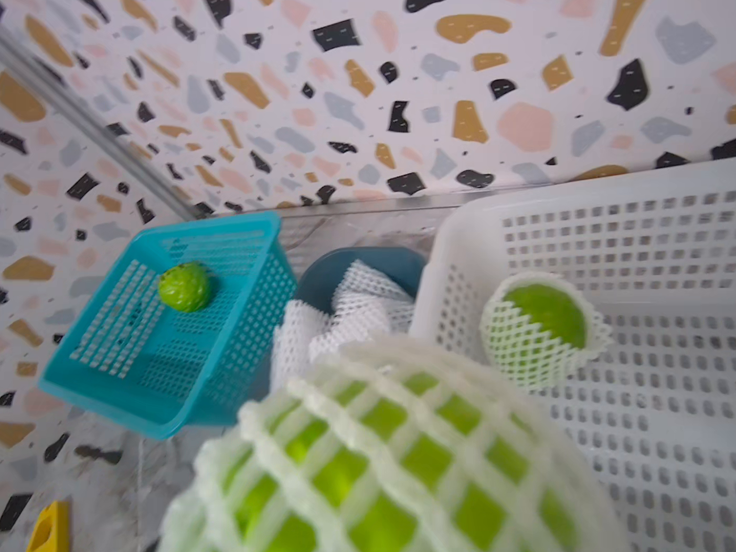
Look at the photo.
- Determine whether the white lattice basket near (x=723, y=418) is within 0.56 meters of the end-effector fingertips. Write 1 for yes and 0 for no.
= 1
